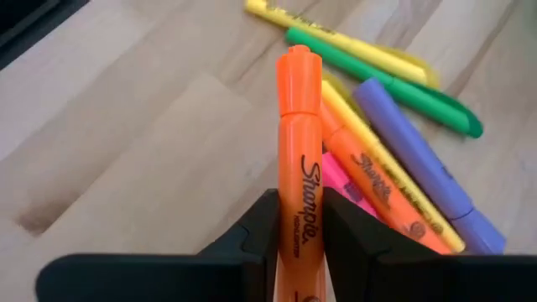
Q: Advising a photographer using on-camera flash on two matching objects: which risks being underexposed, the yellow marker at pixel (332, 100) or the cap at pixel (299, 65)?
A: The yellow marker.
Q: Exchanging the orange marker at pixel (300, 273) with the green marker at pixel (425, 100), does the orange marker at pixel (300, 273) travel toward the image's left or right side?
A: Right.
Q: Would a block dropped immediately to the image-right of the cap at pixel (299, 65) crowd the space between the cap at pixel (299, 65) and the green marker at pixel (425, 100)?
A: Yes.
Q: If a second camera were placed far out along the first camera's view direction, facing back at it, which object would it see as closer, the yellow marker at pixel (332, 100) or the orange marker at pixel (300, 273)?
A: The yellow marker.
